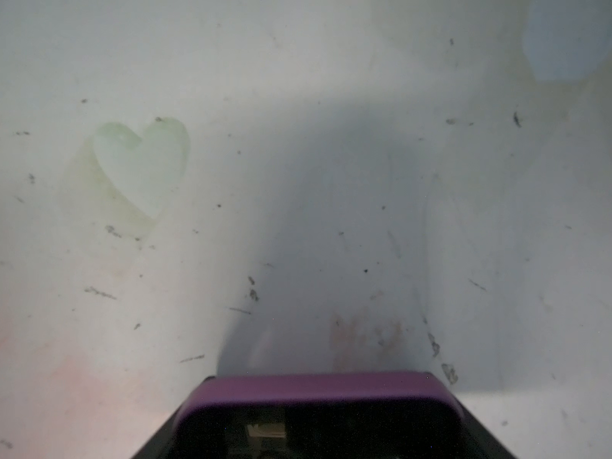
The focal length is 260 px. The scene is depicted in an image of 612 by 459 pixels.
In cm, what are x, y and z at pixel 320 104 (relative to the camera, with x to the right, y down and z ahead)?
(0.6, -4.2, 9.4)

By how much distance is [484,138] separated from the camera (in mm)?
94

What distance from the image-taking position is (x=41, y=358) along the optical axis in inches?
3.78

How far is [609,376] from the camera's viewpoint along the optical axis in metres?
0.096

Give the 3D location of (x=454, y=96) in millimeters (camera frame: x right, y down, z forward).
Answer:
(54, -45, 93)

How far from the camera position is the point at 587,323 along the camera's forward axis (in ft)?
0.312

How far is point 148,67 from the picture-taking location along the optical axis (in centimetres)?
9.4

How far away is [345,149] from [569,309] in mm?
103

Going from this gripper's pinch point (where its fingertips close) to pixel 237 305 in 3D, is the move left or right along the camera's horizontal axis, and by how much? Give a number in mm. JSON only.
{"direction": "left", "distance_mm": 27}

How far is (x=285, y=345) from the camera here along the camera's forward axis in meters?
0.095

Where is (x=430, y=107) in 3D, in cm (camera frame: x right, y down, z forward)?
(4.5, -4.1, 9.4)

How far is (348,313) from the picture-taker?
0.095 m

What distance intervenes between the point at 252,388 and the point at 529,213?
0.386ft

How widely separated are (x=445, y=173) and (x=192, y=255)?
9.7cm

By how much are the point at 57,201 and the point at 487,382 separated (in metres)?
0.170

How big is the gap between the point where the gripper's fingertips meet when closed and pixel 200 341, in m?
0.044

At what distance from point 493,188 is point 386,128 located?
0.147ft

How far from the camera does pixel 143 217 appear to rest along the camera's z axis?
9.5 centimetres

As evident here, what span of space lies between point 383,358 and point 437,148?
75 millimetres

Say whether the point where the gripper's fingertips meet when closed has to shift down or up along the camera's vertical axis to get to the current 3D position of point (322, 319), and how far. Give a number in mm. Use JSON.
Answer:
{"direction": "up", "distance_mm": 23}

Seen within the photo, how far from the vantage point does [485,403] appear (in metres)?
0.096

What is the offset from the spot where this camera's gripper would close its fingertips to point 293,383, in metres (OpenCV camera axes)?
(-0.007, -0.002, -0.001)
